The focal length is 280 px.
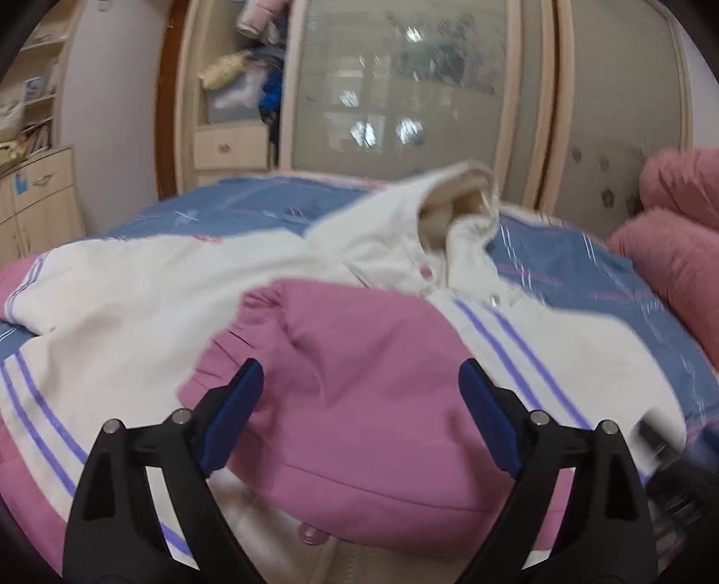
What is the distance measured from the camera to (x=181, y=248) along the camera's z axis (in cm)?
26.6

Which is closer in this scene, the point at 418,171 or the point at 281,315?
the point at 281,315

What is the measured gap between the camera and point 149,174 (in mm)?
1624

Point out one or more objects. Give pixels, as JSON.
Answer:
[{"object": "cream-and-pink hooded jacket", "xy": [315, 279]}]

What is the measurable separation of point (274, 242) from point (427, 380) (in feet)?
0.690

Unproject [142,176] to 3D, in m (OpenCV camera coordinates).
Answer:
(-1.722, -0.871, 1.560)

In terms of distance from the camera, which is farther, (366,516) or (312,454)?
(312,454)

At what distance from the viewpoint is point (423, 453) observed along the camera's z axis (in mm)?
114

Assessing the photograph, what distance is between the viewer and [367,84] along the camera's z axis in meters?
0.774

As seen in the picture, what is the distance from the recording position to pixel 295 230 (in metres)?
0.375

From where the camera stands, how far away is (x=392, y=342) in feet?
0.557

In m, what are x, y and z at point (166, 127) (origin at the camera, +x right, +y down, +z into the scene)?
(-1.474, -1.220, 1.471)

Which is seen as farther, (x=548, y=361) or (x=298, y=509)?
(x=548, y=361)

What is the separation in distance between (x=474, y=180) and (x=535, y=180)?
0.658m

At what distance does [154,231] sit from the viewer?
38.1cm

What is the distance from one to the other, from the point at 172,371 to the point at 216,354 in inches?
1.60

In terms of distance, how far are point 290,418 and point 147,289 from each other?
179 millimetres

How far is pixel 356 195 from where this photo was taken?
661 millimetres
